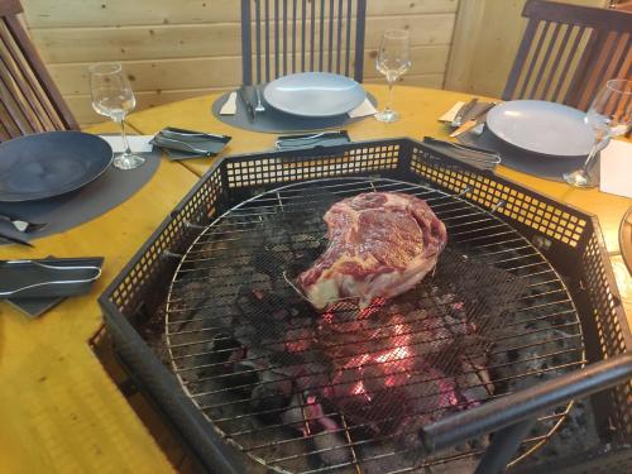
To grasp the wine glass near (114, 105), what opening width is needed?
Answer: About 0.08 meters
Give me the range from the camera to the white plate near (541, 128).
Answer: About 1.52 meters
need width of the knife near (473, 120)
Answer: About 0.02 meters
